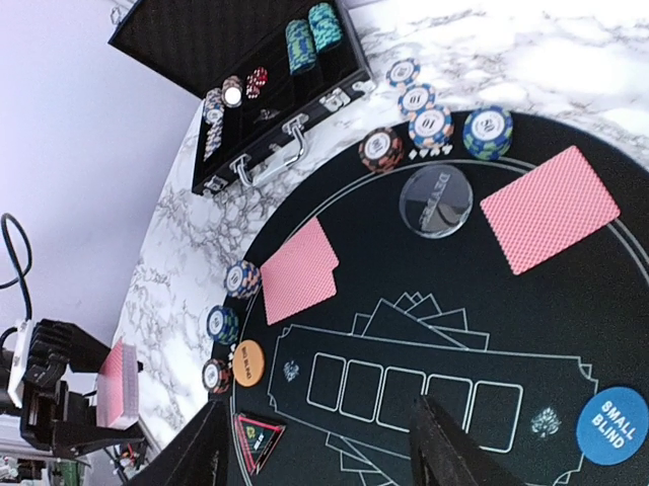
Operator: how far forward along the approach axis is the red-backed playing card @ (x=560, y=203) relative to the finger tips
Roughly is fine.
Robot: Approx. 13 centimetres
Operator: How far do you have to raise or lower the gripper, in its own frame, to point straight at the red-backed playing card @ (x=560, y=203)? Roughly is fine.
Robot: 2 centimetres up
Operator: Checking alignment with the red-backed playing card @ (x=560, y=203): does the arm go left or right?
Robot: Right
